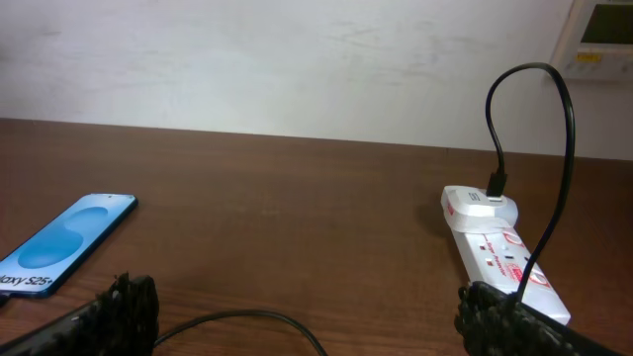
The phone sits 34.6 cm from the gripper's fingertips.
